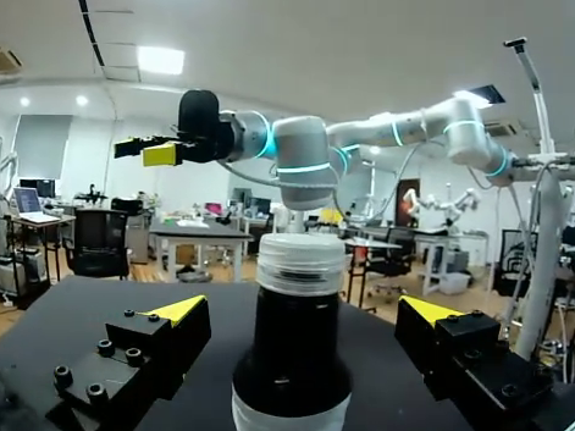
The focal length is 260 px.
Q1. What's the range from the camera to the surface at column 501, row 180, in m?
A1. Depth: 0.664 m.

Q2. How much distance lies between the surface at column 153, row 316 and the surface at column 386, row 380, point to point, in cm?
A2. roughly 32.6 cm

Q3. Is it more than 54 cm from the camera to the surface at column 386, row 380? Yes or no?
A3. No.

